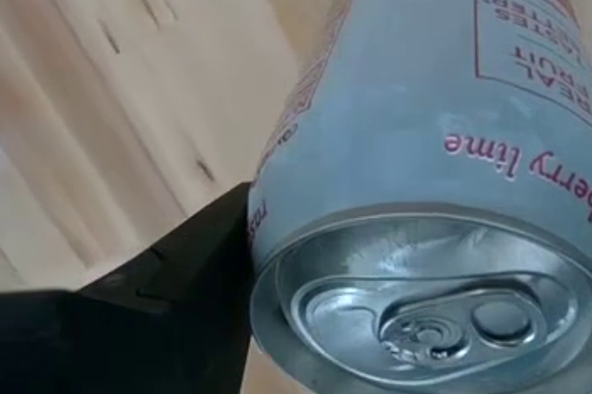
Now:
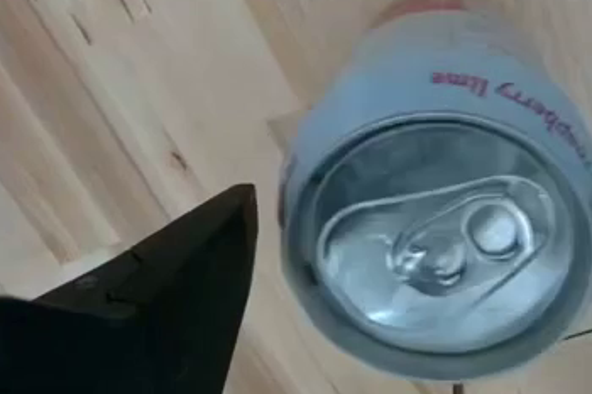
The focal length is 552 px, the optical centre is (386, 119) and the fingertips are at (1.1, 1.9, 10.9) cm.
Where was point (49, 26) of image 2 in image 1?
[78, 34]
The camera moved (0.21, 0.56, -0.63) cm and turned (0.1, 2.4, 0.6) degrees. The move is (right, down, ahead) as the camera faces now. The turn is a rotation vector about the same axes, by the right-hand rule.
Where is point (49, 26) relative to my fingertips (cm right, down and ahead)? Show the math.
In image 1: (78, 34)
Lens distortion: small
Without the rotation = (78, 34) rotated by (-0.1, -2.4, -0.6) degrees = (46, 36)
Parallax in y = 36 - 26 = 10 px
Pixels from centre = 36 - 119 = -83 px
Depth = (focal length · move down - pixels from centre · move ahead) / parallax = (552 · 0.56 - (-83) · (-0.63)) / 10 = (309.12 - 52.29) / 10 = 256.83 / 10 = 25.7 cm
Right of the camera ≈ -15.9 cm
Down from the camera ≈ -4.4 cm
From the fingertips = (right, down, depth) - fingertips = (-15.9, -4.4, 25.7) - (1.1, 1.9, 10.9) = (-17.0, -6.3, 14.8) cm
Is that point where the fingertips would close? no
